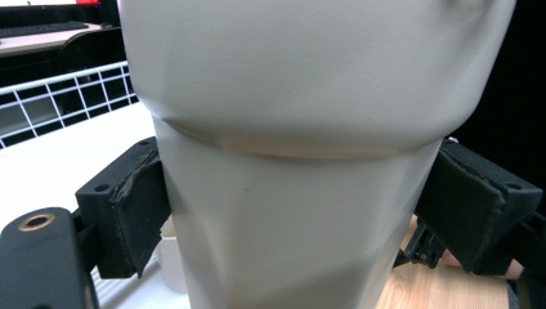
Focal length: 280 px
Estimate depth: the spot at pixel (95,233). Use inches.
2.7 inches
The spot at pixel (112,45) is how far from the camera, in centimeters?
143.8 centimeters
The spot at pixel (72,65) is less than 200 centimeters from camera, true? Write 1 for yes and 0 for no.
1
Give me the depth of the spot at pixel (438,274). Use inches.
14.7 inches
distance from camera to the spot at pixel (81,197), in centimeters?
6.6 centimeters
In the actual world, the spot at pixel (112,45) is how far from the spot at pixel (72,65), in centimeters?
22.4 centimeters
